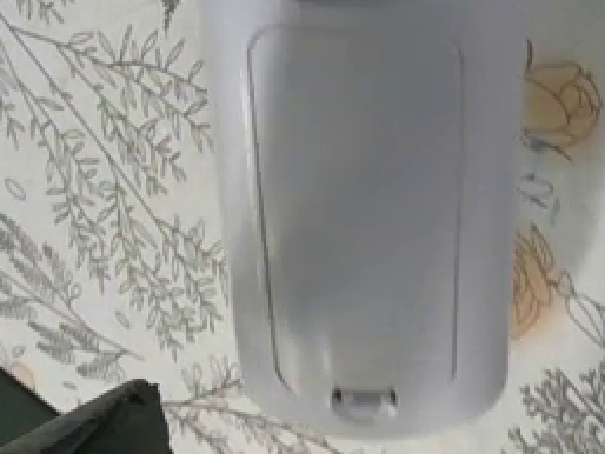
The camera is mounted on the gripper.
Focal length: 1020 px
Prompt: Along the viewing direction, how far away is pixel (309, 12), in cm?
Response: 12.9 centimeters.

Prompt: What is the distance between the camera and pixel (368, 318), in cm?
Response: 14.8 centimeters.

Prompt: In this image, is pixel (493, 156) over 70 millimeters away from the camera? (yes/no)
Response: Yes.

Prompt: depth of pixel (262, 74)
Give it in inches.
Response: 5.3 inches.

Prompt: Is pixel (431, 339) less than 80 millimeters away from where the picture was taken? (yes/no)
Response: No.

